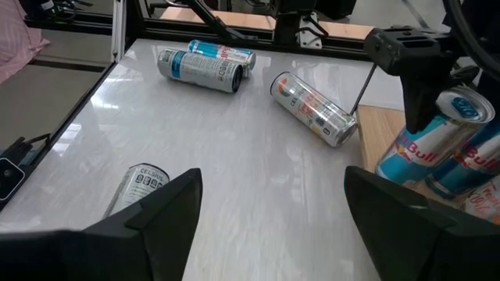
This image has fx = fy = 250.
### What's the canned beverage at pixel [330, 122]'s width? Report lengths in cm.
About 5.3 centimeters across.

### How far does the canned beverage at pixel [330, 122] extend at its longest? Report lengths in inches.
About 6.3 inches.

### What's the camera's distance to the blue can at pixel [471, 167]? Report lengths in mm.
271 millimeters, roughly.

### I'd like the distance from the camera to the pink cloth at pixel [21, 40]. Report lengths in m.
Somewhere near 1.866 meters.

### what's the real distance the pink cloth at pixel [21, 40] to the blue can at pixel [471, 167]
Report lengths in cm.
About 261.9 centimeters.

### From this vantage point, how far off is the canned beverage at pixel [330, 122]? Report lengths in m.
0.390 meters from the camera.

